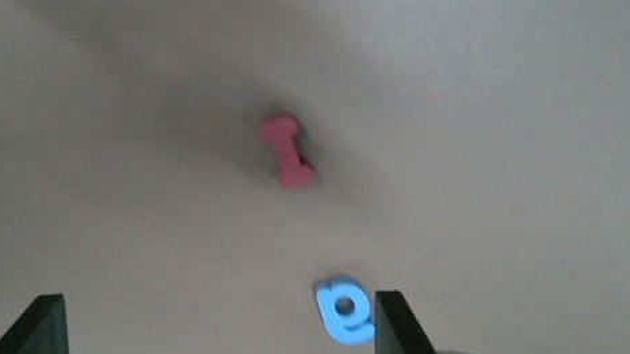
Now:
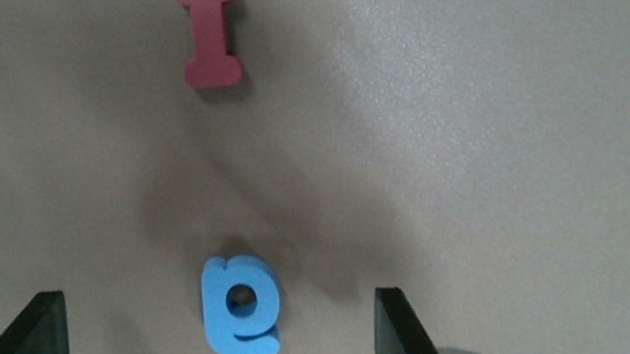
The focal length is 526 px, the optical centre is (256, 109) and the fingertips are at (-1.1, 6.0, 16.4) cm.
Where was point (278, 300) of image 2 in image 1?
[368, 302]
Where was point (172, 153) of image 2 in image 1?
[281, 224]
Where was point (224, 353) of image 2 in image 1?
[337, 338]
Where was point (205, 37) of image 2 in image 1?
[285, 159]
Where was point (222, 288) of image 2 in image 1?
[331, 300]
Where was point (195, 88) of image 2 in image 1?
[286, 189]
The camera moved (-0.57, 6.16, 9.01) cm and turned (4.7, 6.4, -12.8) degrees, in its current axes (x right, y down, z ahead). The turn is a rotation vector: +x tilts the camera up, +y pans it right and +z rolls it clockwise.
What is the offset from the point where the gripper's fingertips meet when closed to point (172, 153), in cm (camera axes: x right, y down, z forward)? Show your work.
In image 1: (281, 224)
Lens distortion: small
With the camera's turn undone = (281, 224) rotated by (-4.7, -6.4, 12.8) degrees = (191, 266)
Disparity in y = 266 - 153 = 113 px
Pixels from centre = 266 - 109 = 157 px
Depth = (focal length · move down - pixels from centre · move ahead) / disparity = (526 · 6.16 - 157 · 9.01) / 113 = (3240.16 - 1414.57) / 113 = 1825.59 / 113 = 16.2 cm
Right of the camera = (x - centre x) · depth / focal length = (172 - 256) · 16.2 / 526 = -2.6 cm
Down from the camera = (y - centre y) · depth / focal length = (153 - 109) · 16.2 / 526 = 1.4 cm
From the fingertips = (right, down, depth) - fingertips = (-2.6, 1.4, 16.2) - (-1.1, 6.0, 16.4) = (-1.5, -4.6, -0.2) cm
If I closed now, would that point be between the fingertips? no
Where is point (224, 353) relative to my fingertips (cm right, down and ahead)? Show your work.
In image 1: (337, 338)
Lens distortion: small
With the camera's turn undone = (337, 338) rotated by (-4.7, -6.4, 12.8) degrees = (221, 396)
Disparity in y = 396 - 353 = 43 px
Pixels from centre = 396 - 109 = 287 px
Depth = (focal length · move down - pixels from centre · move ahead) / disparity = (526 · 6.16 - 287 · 9.01) / 43 = (3240.16 - 2585.87) / 43 = 654.29 / 43 = 15.2 cm
Right of the camera = (x - centre x) · depth / focal length = (224 - 256) · 15.2 / 526 = -0.9 cm
Down from the camera = (y - centre y) · depth / focal length = (353 - 109) · 15.2 / 526 = 7.1 cm
From the fingertips = (right, down, depth) - fingertips = (-0.9, 7.1, 15.2) - (-1.1, 6.0, 16.4) = (0.2, 1.1, -1.2) cm
If I closed now, would that point be between the fingertips? yes
